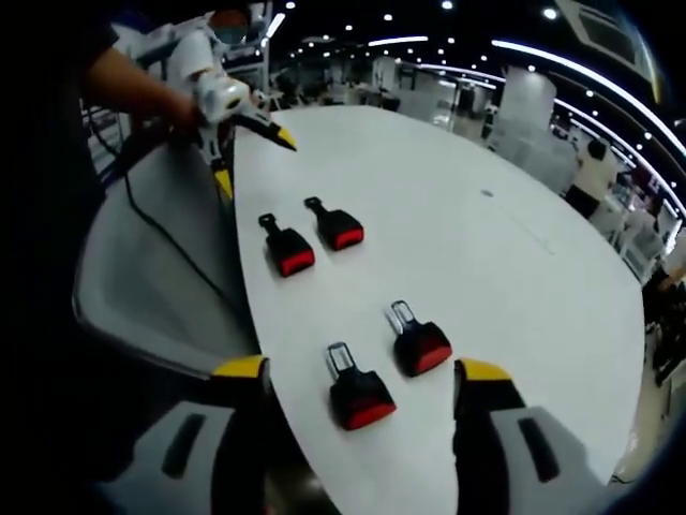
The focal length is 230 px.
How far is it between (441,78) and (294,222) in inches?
172.92

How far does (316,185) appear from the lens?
0.472m

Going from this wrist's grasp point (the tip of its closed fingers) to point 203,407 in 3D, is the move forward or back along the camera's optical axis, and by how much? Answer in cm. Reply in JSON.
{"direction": "back", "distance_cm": 6.9}

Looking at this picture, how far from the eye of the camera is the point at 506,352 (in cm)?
22.7

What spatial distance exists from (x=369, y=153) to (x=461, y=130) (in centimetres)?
344.6

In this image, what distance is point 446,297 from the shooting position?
28.4 centimetres

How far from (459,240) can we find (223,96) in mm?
444

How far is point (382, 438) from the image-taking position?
168mm

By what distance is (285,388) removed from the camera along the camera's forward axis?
198 mm

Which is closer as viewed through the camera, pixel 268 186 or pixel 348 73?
pixel 268 186

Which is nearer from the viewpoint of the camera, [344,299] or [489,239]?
[344,299]

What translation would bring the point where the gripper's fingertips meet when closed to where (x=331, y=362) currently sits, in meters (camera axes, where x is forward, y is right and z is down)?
(0.096, -0.023, 0.040)

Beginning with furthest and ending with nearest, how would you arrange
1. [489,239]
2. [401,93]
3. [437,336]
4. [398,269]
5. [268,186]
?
[401,93]
[268,186]
[489,239]
[398,269]
[437,336]

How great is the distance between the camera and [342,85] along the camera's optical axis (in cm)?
326.3

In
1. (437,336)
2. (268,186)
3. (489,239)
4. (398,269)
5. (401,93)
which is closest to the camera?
(437,336)

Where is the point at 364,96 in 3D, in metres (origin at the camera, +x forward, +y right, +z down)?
(3.239, 0.265, -2.988)

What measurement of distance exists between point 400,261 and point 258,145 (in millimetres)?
697

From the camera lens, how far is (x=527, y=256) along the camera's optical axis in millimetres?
358

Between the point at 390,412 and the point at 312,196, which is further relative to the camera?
the point at 312,196

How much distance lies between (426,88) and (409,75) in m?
0.392

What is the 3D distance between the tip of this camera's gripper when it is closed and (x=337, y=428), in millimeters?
107

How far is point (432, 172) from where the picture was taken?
0.576 meters

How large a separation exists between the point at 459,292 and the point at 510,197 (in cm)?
47.3

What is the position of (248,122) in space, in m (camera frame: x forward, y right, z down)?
(0.296, -0.169, -0.234)

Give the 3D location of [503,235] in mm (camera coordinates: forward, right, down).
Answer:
(397, 321, -60)

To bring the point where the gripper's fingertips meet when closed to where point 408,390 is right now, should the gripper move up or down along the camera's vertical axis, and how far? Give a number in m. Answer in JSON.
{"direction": "down", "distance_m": 0.067}

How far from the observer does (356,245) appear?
1.128 feet
